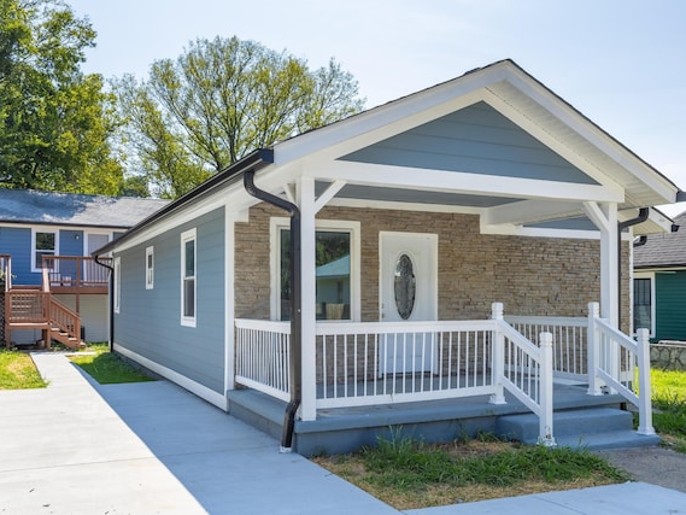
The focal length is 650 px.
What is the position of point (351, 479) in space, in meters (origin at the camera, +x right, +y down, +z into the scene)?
(0.07, 1.87, 5.50)

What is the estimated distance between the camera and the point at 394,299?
9305 mm

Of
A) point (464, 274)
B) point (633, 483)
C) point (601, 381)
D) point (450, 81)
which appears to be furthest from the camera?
point (464, 274)

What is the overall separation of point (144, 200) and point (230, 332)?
2026cm

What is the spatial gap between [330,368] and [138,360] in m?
6.34

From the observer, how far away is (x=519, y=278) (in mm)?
10196

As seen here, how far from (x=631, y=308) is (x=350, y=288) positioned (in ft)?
18.9

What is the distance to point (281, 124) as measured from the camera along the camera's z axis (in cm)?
3266

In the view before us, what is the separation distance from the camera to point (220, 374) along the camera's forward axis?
8.45m

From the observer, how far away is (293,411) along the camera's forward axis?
6090mm

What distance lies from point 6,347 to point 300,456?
14846mm

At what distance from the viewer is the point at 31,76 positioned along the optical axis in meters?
27.1

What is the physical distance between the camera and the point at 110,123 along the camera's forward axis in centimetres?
3240

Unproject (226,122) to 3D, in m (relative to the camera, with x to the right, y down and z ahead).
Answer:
(-5.76, -6.65, 32.05)

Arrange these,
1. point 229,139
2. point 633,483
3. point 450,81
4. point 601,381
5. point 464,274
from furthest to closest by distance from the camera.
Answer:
point 229,139
point 464,274
point 601,381
point 450,81
point 633,483

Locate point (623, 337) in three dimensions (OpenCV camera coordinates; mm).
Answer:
(3149, 892, 7391)

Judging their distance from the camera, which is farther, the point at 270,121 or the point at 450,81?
the point at 270,121

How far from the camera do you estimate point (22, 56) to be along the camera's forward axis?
2735 centimetres

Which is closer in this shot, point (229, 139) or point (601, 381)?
point (601, 381)

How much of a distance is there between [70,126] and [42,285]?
12.4 meters

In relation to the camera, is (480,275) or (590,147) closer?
(590,147)

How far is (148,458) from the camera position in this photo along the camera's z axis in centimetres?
607

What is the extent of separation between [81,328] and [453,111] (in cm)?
1749
